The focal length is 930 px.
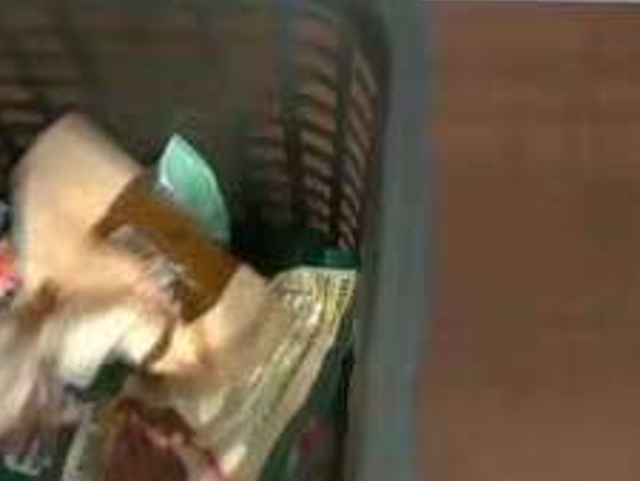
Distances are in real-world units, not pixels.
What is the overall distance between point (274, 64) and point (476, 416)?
0.882 feet

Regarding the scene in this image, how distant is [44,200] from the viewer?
0.453 m

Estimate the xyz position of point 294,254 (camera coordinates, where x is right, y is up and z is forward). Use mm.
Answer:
(-13, -7, 501)

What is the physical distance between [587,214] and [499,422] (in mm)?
162

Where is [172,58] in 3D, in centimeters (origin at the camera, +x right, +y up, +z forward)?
(-7.5, 9.3, 46.8)

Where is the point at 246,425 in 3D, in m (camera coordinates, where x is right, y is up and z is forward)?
(-0.035, -0.088, 0.458)

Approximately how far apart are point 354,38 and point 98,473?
0.805 ft

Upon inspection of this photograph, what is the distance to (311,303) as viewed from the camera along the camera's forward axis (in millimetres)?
479

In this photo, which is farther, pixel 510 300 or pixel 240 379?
pixel 510 300

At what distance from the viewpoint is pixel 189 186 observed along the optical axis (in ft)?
1.769

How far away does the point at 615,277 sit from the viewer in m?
0.626

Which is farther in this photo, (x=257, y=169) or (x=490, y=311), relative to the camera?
(x=490, y=311)

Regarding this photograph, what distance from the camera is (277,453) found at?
451mm

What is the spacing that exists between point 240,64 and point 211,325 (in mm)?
132

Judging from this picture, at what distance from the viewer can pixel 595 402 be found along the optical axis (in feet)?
1.943

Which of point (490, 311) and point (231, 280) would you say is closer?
point (231, 280)

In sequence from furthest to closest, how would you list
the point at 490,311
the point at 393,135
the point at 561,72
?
the point at 561,72 > the point at 490,311 > the point at 393,135

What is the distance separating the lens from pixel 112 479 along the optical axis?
0.463 metres

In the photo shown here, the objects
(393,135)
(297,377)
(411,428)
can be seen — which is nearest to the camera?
(411,428)

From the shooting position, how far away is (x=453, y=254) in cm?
64.2

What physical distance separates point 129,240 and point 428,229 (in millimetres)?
175

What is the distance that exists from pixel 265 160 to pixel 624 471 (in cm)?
28.8

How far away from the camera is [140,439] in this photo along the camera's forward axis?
0.467 metres
